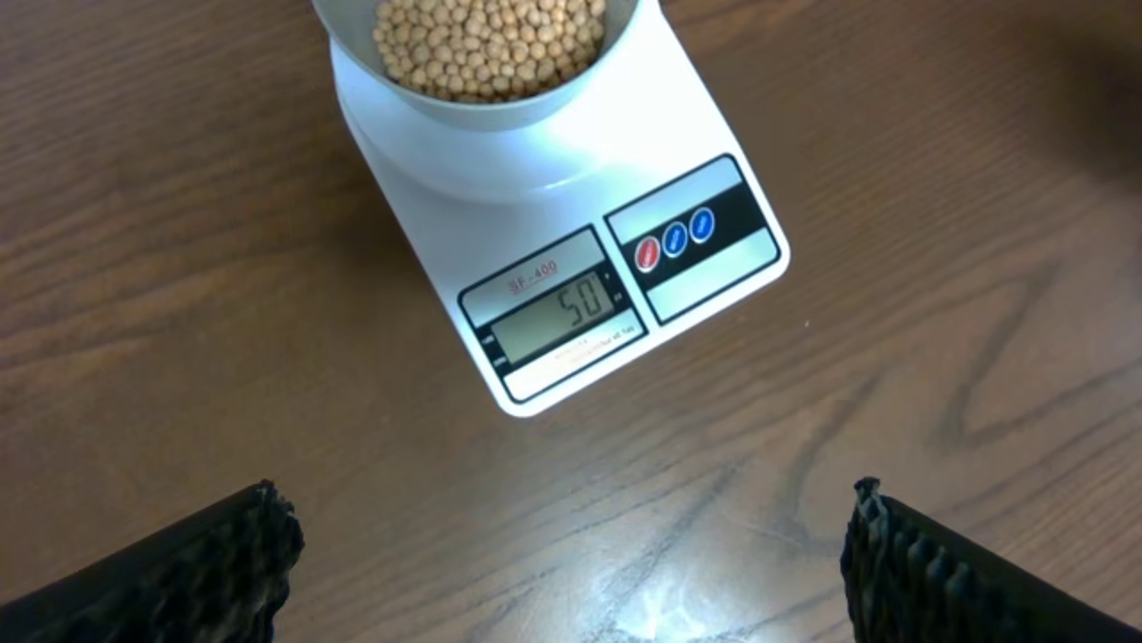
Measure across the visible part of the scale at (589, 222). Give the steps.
Actual size ~ 15.0 cm
Edges: (400, 221), (692, 65)
Size in pixels = sqrt((692 - 400)**2 + (221 - 65)**2) = 331 px
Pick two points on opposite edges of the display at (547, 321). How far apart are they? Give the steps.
Actual size ~ 5.2 cm
Edges: (502, 346), (606, 290)
Size in pixels = sqrt((606 - 502)**2 + (346 - 290)**2) = 118 px
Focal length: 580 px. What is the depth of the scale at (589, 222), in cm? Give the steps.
Distance from the camera = focal length * actual size / size in pixels = 580 * 15.0 / 331 = 26.3 cm
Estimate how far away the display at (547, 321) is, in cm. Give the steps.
Distance from the camera = focal length * actual size / size in pixels = 580 * 5.2 / 118 = 25.6 cm
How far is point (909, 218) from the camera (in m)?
0.292
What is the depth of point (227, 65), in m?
0.272
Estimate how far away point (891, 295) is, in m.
0.287
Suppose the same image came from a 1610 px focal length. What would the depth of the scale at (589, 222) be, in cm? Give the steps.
Distance from the camera = focal length * actual size / size in pixels = 1610 * 15.0 / 331 = 73.0 cm
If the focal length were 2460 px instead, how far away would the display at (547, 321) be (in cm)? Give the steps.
Distance from the camera = focal length * actual size / size in pixels = 2460 * 5.2 / 118 = 108.4 cm
